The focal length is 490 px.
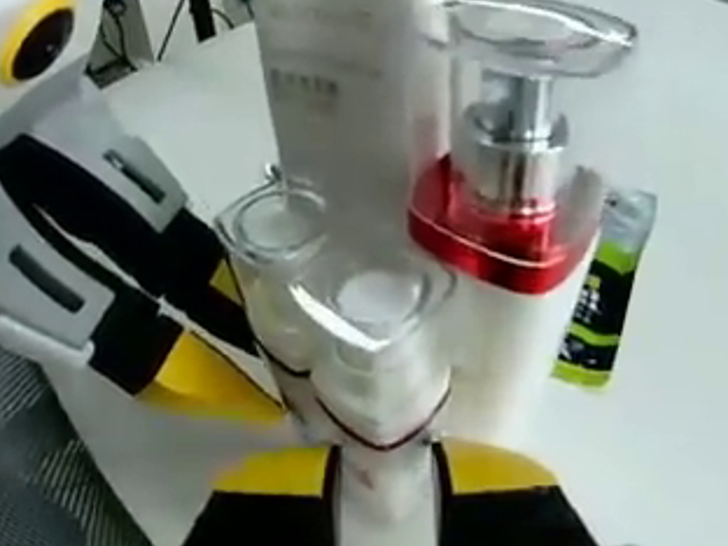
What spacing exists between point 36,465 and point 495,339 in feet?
0.75

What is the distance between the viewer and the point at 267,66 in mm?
119

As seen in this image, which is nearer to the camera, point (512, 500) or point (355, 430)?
point (512, 500)

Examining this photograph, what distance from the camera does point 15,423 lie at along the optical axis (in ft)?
0.68

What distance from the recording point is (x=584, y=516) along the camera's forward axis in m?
0.16

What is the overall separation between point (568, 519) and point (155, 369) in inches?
4.37

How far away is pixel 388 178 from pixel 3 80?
0.326 feet

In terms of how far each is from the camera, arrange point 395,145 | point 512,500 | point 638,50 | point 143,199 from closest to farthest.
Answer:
point 512,500 → point 395,145 → point 143,199 → point 638,50

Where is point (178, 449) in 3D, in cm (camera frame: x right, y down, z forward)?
(-8.2, 7.9, 19.7)

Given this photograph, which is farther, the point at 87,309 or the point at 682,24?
the point at 682,24

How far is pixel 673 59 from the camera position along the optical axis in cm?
44.9

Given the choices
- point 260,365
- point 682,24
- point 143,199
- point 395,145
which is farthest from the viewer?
point 682,24

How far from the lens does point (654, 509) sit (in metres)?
0.15

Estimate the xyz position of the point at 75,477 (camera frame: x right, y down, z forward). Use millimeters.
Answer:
(-137, 100, 191)

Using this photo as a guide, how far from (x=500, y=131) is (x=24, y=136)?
0.14 meters

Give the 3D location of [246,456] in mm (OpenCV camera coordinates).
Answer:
(-50, 78, 194)

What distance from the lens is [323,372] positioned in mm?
107

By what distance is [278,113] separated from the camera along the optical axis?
0.412ft

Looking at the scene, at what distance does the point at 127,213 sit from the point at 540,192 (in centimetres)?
12.6

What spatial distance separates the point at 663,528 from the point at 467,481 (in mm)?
124

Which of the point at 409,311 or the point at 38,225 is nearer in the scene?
the point at 409,311

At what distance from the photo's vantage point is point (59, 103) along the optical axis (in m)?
0.13

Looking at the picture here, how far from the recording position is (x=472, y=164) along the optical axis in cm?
8.9
